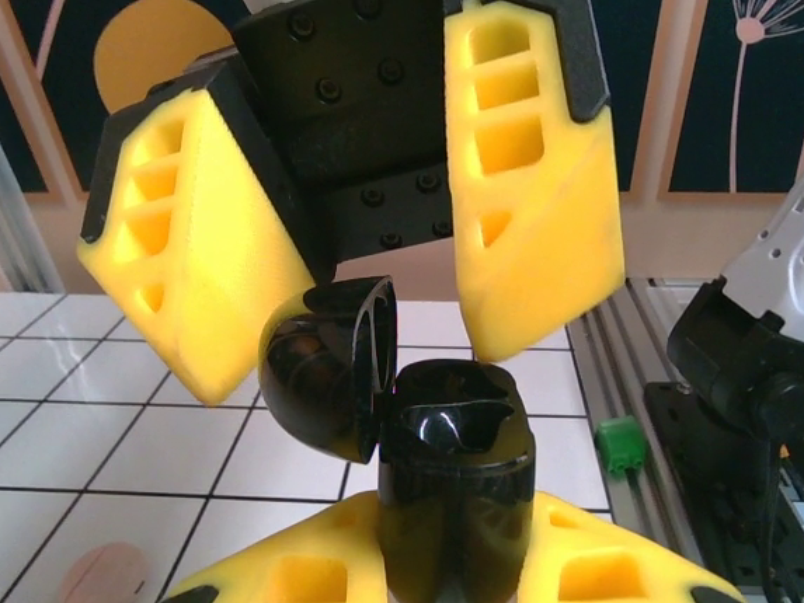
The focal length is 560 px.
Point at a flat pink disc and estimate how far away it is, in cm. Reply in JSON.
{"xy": [108, 582], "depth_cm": 34.5}
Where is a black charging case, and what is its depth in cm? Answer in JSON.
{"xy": [455, 505], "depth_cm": 6.4}
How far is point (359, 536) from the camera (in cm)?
7.5
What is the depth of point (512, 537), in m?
0.067
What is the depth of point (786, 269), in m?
0.317
